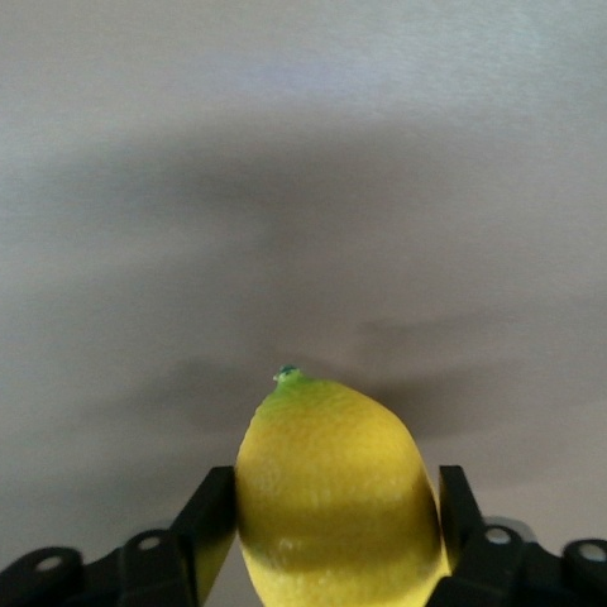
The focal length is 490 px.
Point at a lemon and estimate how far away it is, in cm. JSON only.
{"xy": [337, 506], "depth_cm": 13.1}
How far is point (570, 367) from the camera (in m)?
0.188
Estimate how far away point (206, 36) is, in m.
0.148
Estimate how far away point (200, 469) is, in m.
0.206
